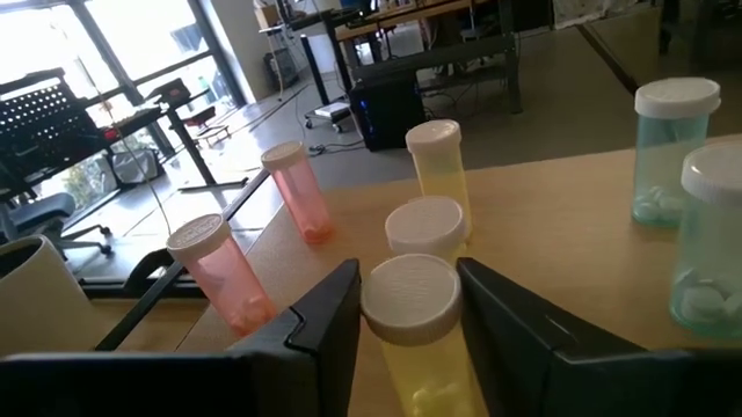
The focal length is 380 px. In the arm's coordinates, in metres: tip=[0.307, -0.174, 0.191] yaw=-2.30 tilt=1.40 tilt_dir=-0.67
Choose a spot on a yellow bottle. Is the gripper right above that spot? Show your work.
Yellow bottle: at (408, 346)
Going straight down, the gripper lands at: (414, 272)
Error right in the image ≈ -0.005 m
Error up in the image ≈ -0.022 m
Image right, in the arm's axes = (cos(yaw), sin(yaw)) = (cos(-2.30), sin(-2.30)) = (-0.666, -0.746)
Image up, in the arm's axes = (-sin(yaw), cos(yaw)) = (0.746, -0.666)
Move = error right · image right + error up · image up = -0.005 · (-0.666, -0.746) + (-0.022) · (0.746, -0.666) = (-0.013, 0.018) m
New position = tip + move = (0.307, -0.174) + (-0.013, 0.018) = (0.294, -0.156) m
Distance to move = √((-0.013)² + 0.018²) = 0.022 m
Lined up (within 0.02 m)? 0.022 ≥ 0.02, so no
